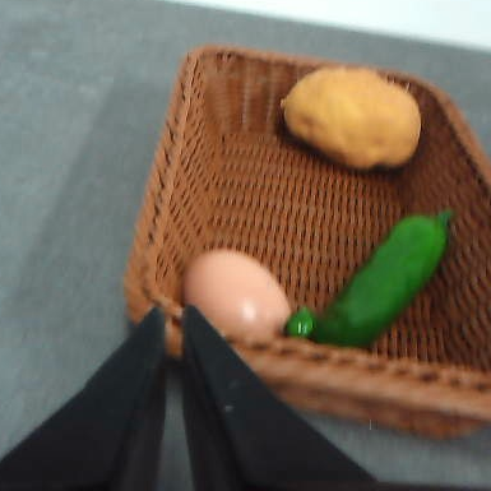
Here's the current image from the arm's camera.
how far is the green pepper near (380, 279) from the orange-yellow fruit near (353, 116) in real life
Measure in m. 0.136 m
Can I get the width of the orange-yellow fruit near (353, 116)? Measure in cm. 9.4 cm
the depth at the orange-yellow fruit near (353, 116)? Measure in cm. 38.5 cm
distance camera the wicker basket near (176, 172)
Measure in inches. 12.0 in
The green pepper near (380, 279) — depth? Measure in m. 0.287 m
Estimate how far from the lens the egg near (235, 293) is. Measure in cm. 25.5 cm
